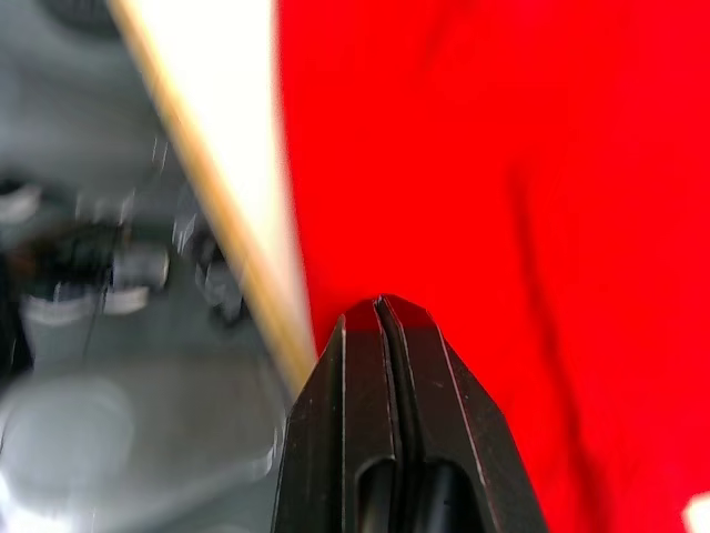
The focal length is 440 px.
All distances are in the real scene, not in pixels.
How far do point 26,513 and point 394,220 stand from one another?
0.202 m

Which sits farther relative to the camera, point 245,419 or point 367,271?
point 245,419

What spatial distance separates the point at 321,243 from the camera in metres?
0.103

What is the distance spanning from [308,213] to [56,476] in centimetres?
18.6

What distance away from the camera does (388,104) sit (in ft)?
0.377

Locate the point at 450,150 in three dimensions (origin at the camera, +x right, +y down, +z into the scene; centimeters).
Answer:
(2.6, -3.0, 11.5)

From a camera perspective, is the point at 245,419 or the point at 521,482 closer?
the point at 521,482

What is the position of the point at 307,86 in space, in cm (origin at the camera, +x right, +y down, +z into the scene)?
(-1.2, -4.7, 11.3)

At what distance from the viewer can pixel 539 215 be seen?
4.43 inches

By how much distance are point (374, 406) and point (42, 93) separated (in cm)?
34.1

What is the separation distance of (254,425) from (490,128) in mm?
241

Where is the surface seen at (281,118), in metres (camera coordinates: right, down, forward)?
(-0.019, -0.038, 0.111)

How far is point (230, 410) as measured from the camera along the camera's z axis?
27.1 cm

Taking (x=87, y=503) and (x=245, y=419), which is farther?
(x=245, y=419)

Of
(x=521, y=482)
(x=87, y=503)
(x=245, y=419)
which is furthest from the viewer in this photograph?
(x=245, y=419)

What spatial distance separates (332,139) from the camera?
0.110m

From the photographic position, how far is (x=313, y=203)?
4.12 inches

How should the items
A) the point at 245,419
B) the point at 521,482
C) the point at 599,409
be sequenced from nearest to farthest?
the point at 521,482, the point at 599,409, the point at 245,419

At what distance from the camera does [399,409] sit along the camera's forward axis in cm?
6.2

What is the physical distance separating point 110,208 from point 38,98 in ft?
0.358

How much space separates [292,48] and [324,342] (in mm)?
78

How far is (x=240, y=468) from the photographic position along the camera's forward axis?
0.865ft

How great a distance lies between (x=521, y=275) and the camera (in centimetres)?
10.8
